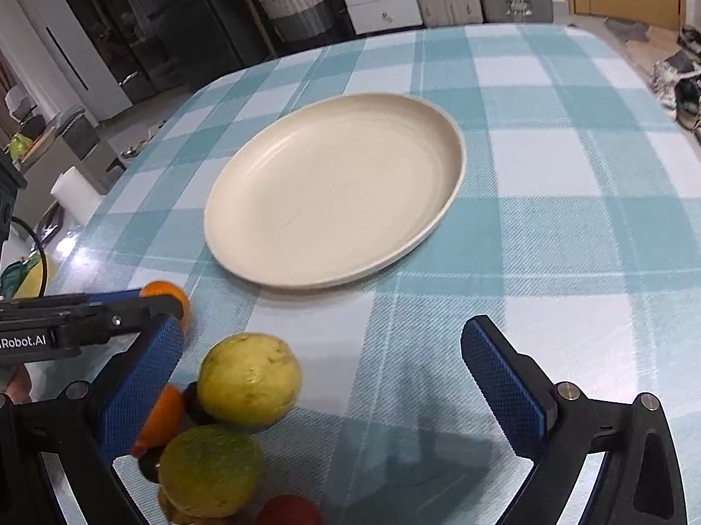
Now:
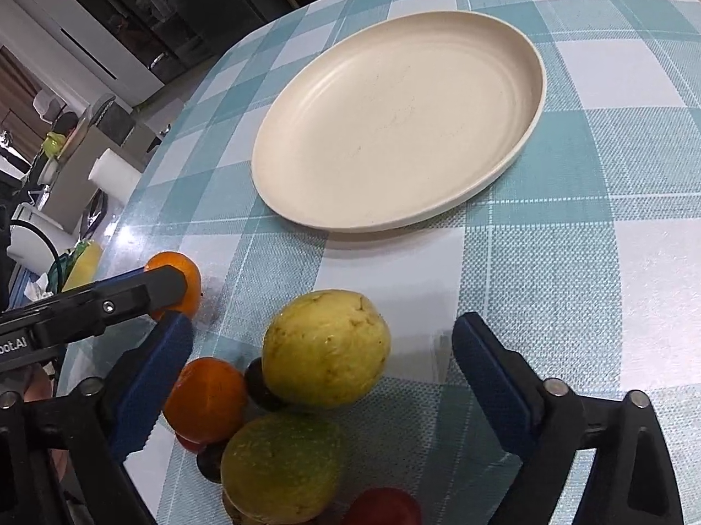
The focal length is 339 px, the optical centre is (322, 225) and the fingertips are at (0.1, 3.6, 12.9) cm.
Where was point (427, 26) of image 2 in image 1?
[374, 106]
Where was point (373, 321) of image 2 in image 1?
[287, 360]
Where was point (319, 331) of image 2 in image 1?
[244, 363]
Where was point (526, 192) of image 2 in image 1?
[432, 267]
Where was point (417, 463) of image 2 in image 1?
[320, 478]
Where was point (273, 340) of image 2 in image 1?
[207, 368]
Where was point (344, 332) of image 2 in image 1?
[263, 366]
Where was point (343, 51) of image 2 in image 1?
[298, 119]
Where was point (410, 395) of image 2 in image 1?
[316, 423]
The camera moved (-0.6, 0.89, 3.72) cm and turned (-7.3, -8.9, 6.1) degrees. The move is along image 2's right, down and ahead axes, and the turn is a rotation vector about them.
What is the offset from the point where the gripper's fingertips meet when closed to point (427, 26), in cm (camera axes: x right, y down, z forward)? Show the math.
Match in image 1: (374, 106)
Lens distortion: too large to triangulate
Depth by eye ≈ 23.1 cm
Right of the camera ≈ 8.6 cm
Down from the camera ≈ -16.2 cm
From the fingertips = (right, down, depth) - fingertips = (8.6, -16.2, 23.1) - (0.1, 3.6, 12.9) = (8.5, -19.8, 10.2) cm
Between the fingers? no
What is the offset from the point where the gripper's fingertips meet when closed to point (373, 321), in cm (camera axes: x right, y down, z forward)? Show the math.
Match in image 1: (287, 360)
Lens distortion: too large to triangulate
Depth by eye ≈ 12.5 cm
Right of the camera = (x - centre x) · depth / focal length = (373 - 322) · 12.5 / 339 = 1.9 cm
Down from the camera = (y - centre y) · depth / focal length = (321 - 225) · 12.5 / 339 = 3.5 cm
From the fingertips = (right, down, depth) - fingertips = (1.9, 3.5, 12.5) - (0.1, 3.6, 12.9) = (1.8, -0.1, -0.4) cm
Between the fingers? yes
